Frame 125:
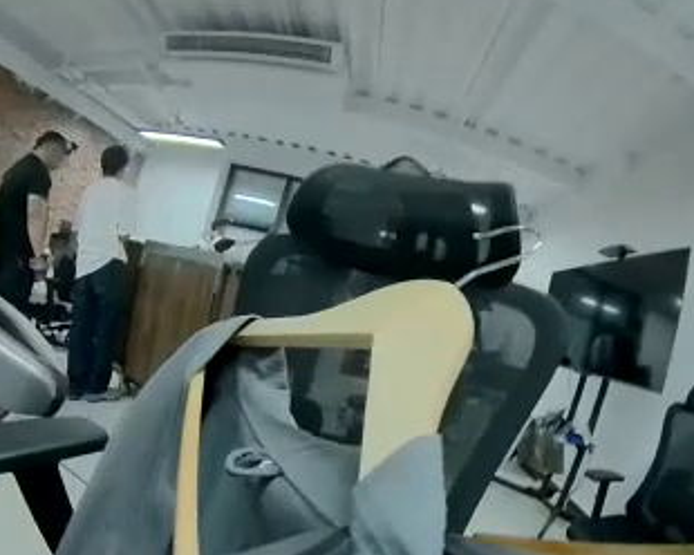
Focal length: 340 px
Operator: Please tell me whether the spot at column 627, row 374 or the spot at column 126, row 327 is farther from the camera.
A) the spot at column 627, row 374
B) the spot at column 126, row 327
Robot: B
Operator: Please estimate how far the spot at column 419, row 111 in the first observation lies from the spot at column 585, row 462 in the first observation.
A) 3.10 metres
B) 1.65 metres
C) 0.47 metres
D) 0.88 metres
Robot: A
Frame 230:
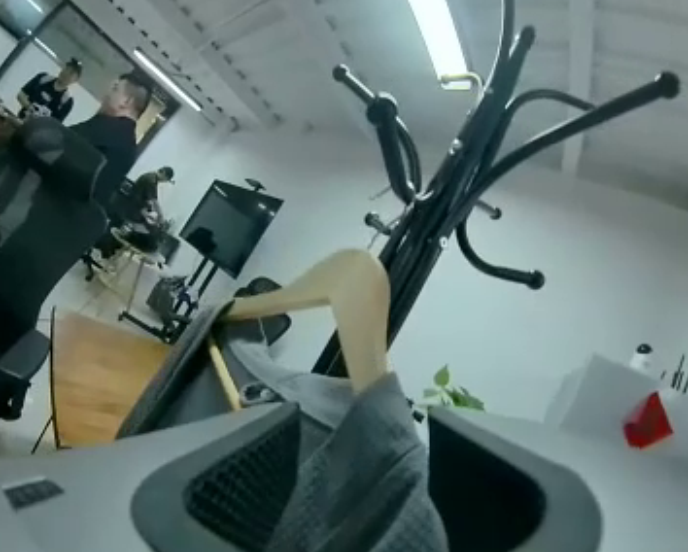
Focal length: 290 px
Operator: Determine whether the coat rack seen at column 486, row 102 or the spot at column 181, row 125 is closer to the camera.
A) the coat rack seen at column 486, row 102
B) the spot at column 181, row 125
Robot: A
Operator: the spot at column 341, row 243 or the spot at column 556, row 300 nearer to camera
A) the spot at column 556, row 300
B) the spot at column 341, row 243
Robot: A
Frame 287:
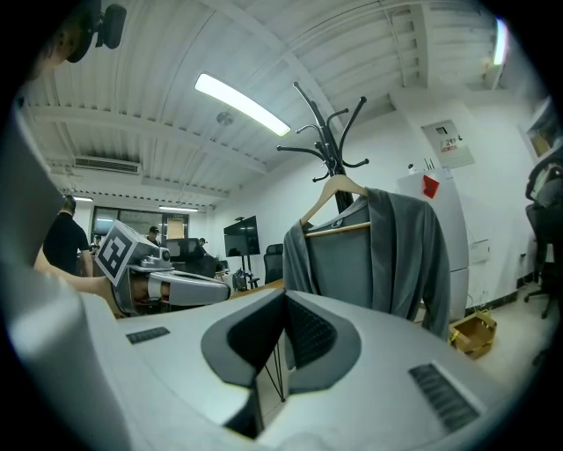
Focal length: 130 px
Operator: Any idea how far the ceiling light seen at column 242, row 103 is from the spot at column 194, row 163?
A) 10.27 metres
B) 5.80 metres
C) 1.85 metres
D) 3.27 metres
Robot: C
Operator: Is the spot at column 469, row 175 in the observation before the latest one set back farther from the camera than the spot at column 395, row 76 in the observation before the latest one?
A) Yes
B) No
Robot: B
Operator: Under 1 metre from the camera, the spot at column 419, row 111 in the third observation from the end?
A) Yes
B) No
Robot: B
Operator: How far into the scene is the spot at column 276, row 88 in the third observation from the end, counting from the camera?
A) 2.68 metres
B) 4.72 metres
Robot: A
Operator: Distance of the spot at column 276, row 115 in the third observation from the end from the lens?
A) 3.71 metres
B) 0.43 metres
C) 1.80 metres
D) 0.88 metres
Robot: A
